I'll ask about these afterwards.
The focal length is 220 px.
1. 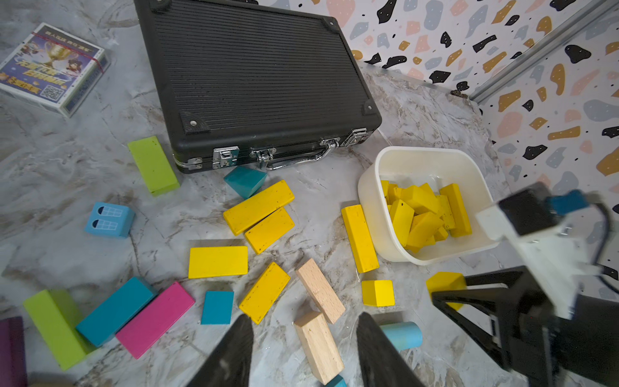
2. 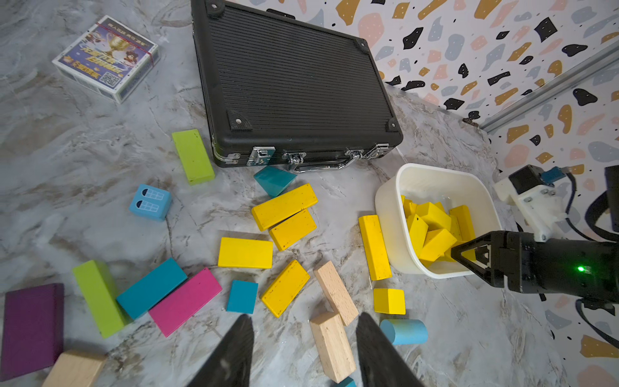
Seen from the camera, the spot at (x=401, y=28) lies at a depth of four hundred thirty-one millimetres.
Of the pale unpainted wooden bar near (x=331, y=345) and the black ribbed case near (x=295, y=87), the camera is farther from the black ribbed case.
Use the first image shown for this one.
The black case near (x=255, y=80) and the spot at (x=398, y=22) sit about three hundred sixty-two millimetres from each other.
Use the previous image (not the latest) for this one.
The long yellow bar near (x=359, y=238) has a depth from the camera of three hundred fifteen millimetres.
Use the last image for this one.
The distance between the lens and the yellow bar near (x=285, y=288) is two hundred fifty-six millimetres.
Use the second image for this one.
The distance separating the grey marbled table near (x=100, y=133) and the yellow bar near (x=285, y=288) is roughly two hundred sixty-three millimetres.
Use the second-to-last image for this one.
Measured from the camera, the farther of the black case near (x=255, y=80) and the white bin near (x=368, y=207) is the white bin.
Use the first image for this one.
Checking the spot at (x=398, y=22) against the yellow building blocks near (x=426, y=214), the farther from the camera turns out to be the spot at (x=398, y=22).
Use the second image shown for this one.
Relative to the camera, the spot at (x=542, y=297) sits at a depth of five hundred twenty-nine millimetres.
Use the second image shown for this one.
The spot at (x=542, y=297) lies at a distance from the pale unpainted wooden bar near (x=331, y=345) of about six hundred twenty-four millimetres.
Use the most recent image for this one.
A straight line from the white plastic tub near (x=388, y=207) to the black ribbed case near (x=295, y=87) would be two hundred ten millimetres long.
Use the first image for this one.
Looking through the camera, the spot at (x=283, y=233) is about two hundred seventy-six millimetres away.
